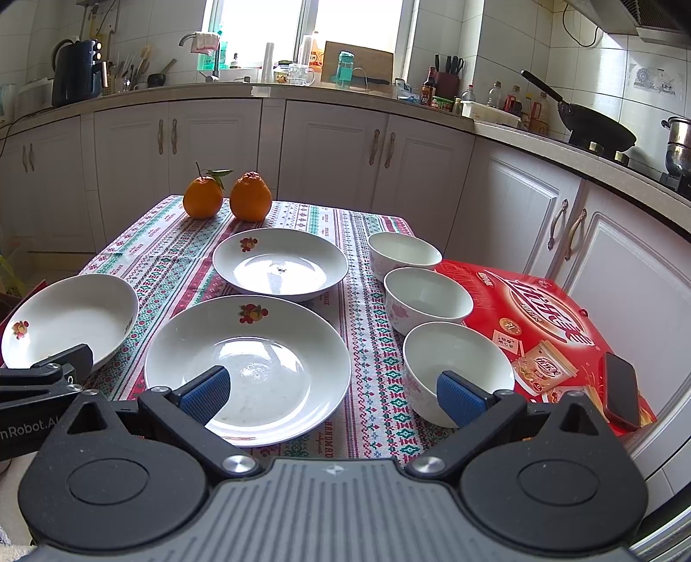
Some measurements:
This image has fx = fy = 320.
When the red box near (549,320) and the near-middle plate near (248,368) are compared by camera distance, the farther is the red box.
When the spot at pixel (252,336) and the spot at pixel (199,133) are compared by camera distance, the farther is the spot at pixel (199,133).
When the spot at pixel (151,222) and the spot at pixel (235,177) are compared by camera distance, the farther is the spot at pixel (235,177).
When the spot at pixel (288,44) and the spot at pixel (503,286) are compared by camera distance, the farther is the spot at pixel (288,44).
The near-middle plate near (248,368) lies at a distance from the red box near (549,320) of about 0.49 meters.
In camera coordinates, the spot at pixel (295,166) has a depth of 1.15 meters.
